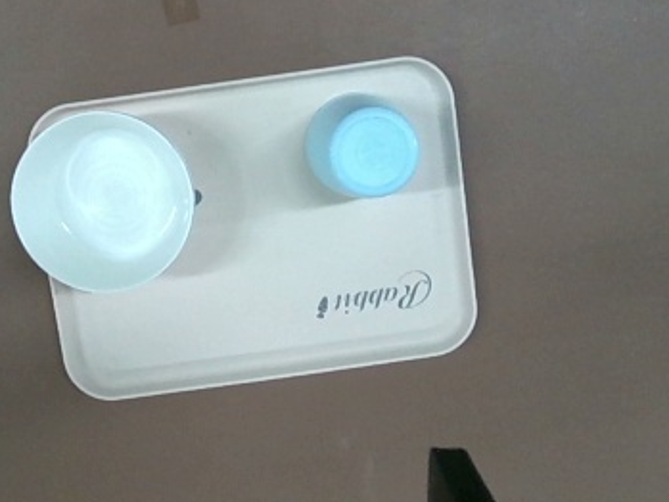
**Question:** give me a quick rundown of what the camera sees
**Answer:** A pale rectangular tray sits on a plain brownish surface, with a pale bowl at one end and a light blue cup near the other. A dark piece, likely part of the gripper, pokes in at the bottom edge.

**Question:** Please tell me the depth of the tray at (273, 330) as seen from the camera. I need it in metres. Tell me briefly.
**Answer:** It's about 0.557 meters away.

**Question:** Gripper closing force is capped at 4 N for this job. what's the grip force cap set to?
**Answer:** The gripper closing force is capped at 4 N.

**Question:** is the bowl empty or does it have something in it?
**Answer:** The bowl looks empty.

**Question:** How far does the camera sit from pixel (587, 192) in metres? Tell me briefly.
**Answer:** It's roughly 0.566 meters from the lens.

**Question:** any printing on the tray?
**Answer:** Yes, it has the word "Rabbit" in dark script, upside down from this view.

